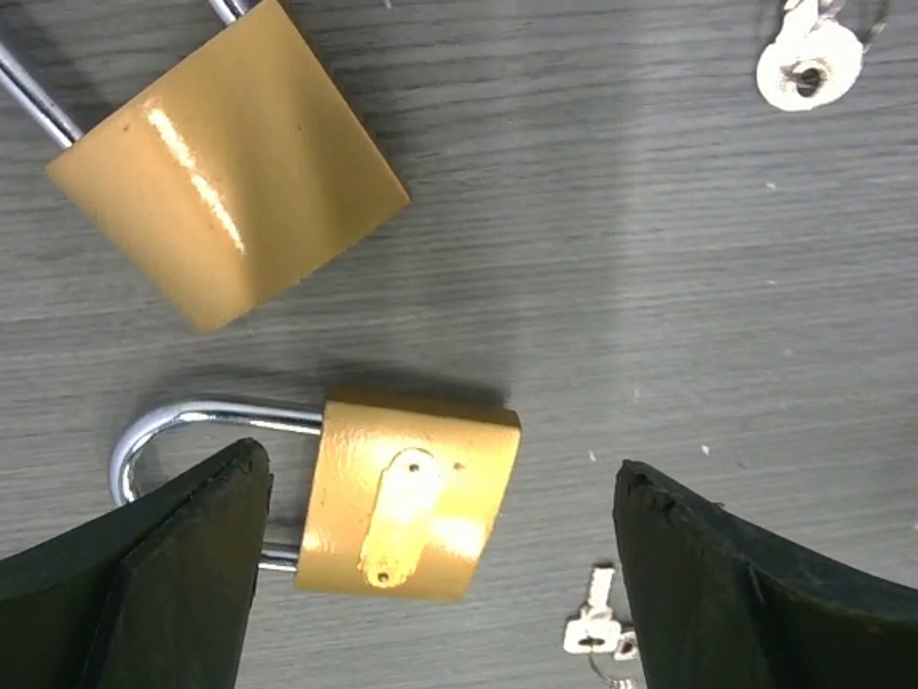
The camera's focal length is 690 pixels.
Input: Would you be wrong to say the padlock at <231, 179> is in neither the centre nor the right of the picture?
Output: no
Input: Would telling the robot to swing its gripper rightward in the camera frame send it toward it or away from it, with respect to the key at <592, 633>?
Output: toward it
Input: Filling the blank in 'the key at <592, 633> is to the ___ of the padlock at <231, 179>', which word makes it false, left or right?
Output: left
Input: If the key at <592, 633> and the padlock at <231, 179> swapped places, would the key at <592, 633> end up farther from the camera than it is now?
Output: no
